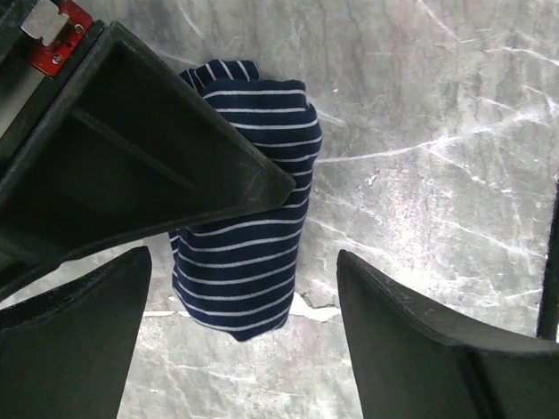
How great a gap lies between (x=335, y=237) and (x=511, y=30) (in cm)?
12.2

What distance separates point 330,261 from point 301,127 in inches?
3.16

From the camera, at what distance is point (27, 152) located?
0.091 m

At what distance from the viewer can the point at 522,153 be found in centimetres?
18.8

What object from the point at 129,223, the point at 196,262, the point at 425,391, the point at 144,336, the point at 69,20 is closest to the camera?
the point at 425,391

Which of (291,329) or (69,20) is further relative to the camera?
(291,329)

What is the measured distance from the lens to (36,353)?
0.232ft

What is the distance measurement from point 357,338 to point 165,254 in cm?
11.6

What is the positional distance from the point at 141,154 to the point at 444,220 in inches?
5.91

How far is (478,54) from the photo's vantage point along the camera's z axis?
0.586 ft

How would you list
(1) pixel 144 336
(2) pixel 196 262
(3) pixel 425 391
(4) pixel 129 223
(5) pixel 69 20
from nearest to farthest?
(3) pixel 425 391
(5) pixel 69 20
(4) pixel 129 223
(2) pixel 196 262
(1) pixel 144 336

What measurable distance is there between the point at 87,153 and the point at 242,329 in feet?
0.292

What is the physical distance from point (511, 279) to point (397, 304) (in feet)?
0.474

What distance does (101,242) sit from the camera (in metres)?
0.113

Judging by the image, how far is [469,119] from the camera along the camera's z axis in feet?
0.606

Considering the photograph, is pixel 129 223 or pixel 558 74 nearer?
pixel 129 223

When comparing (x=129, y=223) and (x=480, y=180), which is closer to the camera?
(x=129, y=223)

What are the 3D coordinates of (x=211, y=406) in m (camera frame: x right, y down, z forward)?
(-0.039, 0.114, 0.218)

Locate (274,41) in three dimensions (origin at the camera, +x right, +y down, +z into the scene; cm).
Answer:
(-0.2, -7.7, 17.6)

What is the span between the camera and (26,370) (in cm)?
6.7

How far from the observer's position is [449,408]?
6.4cm

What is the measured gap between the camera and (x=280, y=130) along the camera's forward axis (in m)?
0.145

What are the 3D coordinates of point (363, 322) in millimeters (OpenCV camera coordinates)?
(24, 33, 112)
